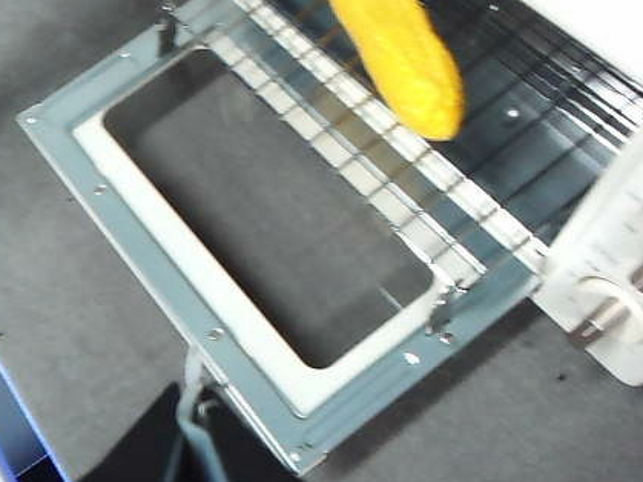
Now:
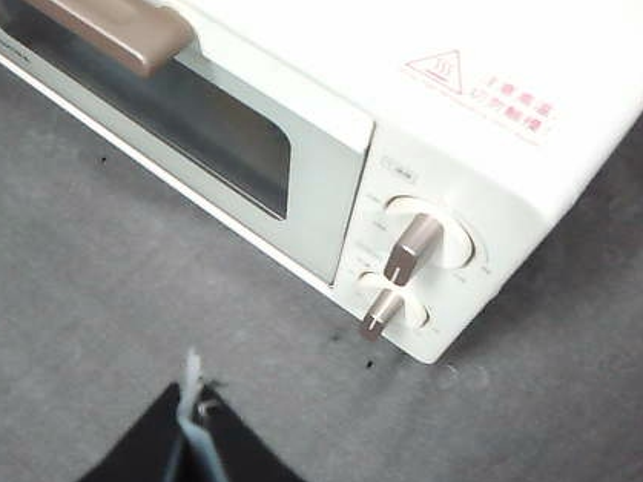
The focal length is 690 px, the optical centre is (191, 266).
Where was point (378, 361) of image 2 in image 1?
[571, 376]
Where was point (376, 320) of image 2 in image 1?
[596, 327]
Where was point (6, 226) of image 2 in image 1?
[205, 180]
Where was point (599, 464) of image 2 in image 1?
out of view
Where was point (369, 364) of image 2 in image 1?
[560, 377]
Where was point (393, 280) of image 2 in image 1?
[639, 285]
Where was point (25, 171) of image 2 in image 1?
[229, 129]
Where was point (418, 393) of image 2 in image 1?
[613, 417]
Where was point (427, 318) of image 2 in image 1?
out of view
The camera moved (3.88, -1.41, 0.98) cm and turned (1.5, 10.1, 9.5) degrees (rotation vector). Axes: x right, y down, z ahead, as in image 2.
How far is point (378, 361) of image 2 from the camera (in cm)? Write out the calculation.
In image 1: (571, 376)
Lens distortion: small
Corrected for the turn = (571, 376) rotated by (-1.5, -10.1, -9.5) degrees = (439, 335)
Shift in x = 439 - 378 = 61 px
Pixels from centre = 439 - 191 = 248 px
Depth = (focal length * move right - pixels from centre * move ahead) / shift = (690 * 3.88 - 248 * 0.98) / 61 = (2677.2 - 243.04) / 61 = 2434.16 / 61 = 39.9 cm
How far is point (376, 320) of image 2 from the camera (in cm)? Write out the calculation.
In image 1: (596, 327)
Lens distortion: small
Corrected for the turn = (596, 327) rotated by (-1.5, -10.1, -9.5) degrees = (453, 287)
Shift in x = 453 - 376 = 77 px
Pixels from centre = 453 - 191 = 262 px
Depth = (focal length * move right - pixels from centre * move ahead) / shift = (690 * 3.88 - 262 * 0.98) / 77 = (2677.2 - 256.76) / 77 = 2420.44 / 77 = 31.4 cm
